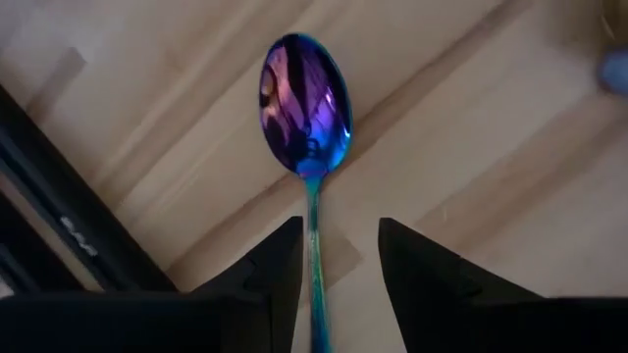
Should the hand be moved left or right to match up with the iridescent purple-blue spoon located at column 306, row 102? left
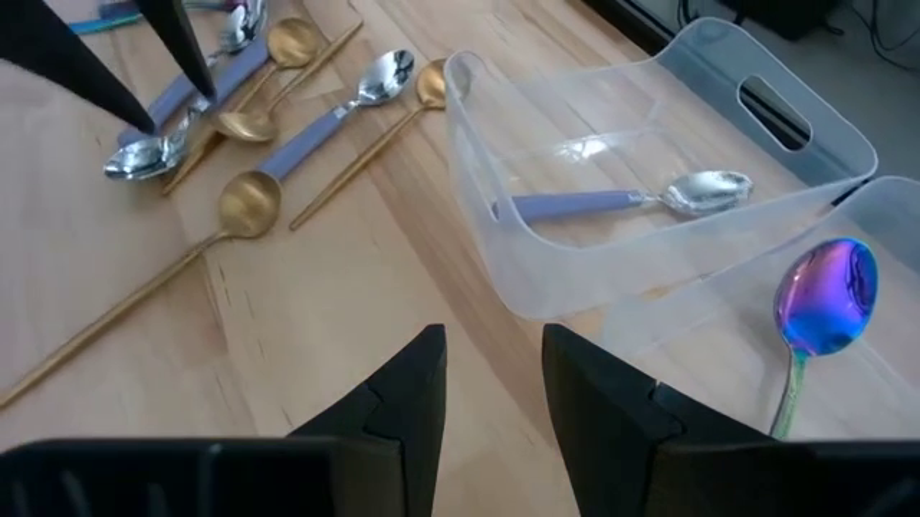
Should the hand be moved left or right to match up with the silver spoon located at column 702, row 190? right
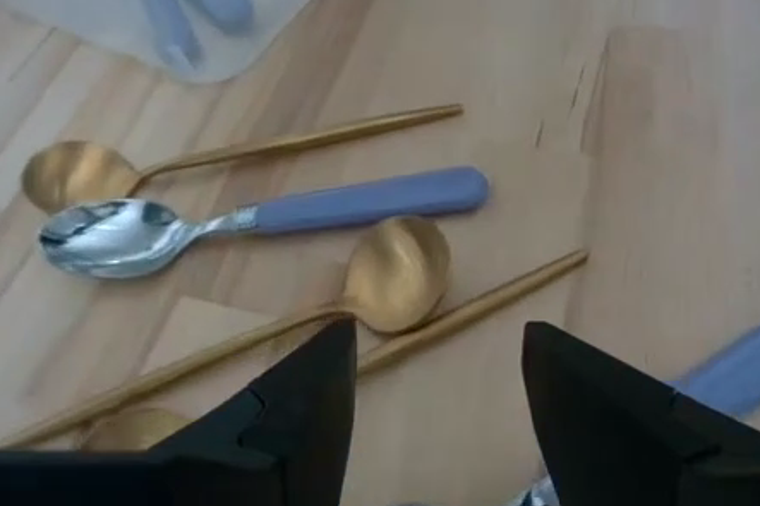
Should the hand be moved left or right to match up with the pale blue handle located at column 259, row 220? left
